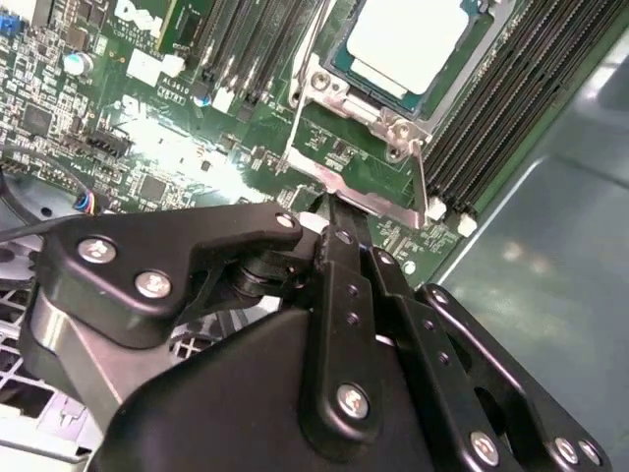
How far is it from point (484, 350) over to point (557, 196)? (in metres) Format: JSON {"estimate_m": 0.112}
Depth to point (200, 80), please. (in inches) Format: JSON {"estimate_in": 6.3}
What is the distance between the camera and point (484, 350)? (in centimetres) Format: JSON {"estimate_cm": 10.3}
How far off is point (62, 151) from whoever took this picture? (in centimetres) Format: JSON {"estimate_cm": 18.7}
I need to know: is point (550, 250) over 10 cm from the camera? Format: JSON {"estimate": true}
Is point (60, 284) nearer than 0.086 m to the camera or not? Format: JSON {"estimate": true}
